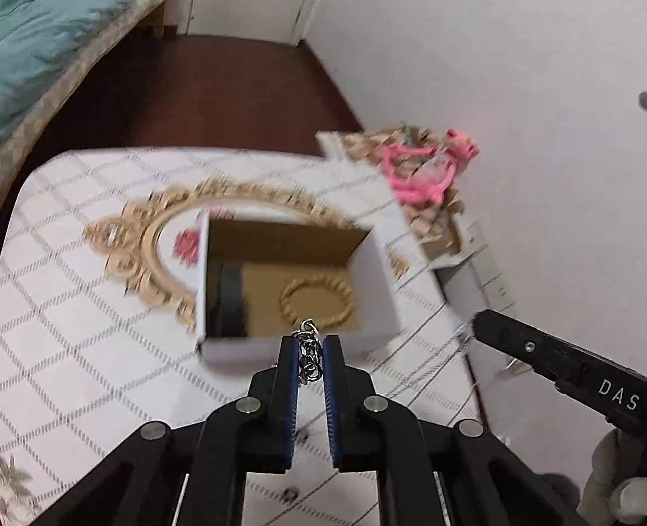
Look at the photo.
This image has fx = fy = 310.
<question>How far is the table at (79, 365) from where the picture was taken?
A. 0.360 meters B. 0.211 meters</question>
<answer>B</answer>
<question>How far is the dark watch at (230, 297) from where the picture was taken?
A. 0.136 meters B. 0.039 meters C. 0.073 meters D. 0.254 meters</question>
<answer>D</answer>
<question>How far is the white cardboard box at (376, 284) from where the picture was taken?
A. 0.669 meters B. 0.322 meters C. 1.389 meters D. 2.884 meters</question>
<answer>B</answer>
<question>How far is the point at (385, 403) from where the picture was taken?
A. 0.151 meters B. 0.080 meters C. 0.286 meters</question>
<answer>B</answer>
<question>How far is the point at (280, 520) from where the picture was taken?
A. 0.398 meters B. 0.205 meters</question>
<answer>B</answer>
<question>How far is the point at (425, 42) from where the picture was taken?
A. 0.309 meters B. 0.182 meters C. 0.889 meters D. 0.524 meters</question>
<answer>C</answer>
